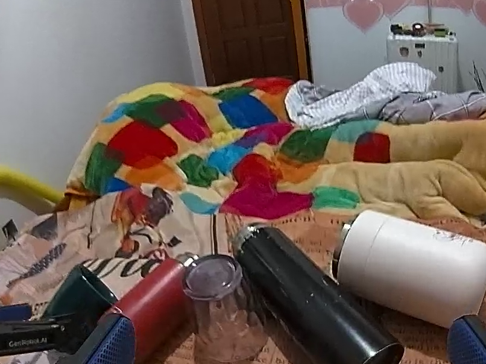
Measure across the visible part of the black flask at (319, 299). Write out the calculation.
Real span ≈ 5.7 cm
Edge pixels: (286, 327), (338, 285)
Span in the image = √((338 - 286)² + (327 - 285)²) = 67 px
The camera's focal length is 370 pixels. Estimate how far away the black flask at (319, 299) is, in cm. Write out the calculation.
Distance = focal length · real span / span in the image = 370 · 5.7 / 67 = 31.5 cm
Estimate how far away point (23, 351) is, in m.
0.224
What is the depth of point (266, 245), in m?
0.364
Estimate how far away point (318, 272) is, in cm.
33.0
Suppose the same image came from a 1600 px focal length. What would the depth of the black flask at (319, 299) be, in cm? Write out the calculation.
Distance = focal length · real span / span in the image = 1600 · 5.7 / 67 = 136.1 cm
